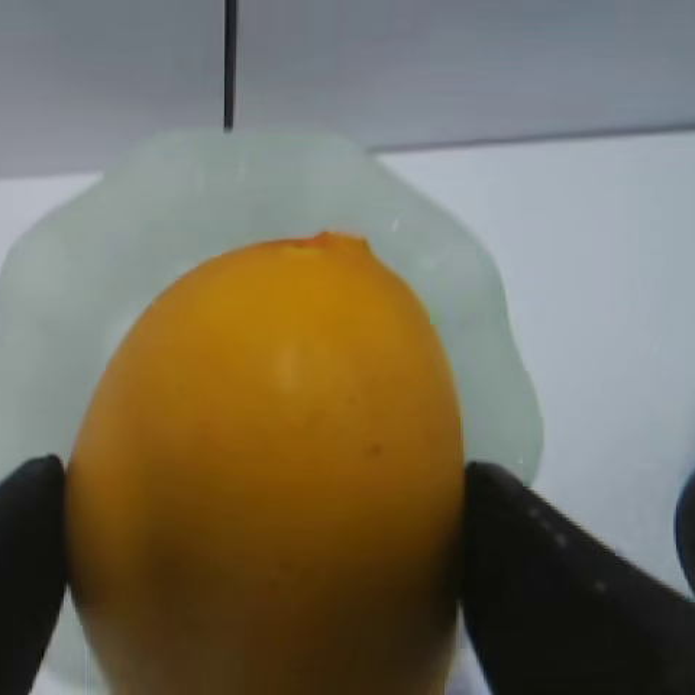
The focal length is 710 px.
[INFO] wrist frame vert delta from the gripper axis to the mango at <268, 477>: 2.6 cm up
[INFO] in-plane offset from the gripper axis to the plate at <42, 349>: 8.2 cm to the left; 3.4 cm down
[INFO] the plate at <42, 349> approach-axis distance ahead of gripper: 15.5 cm
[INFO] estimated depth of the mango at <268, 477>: 8.9 cm
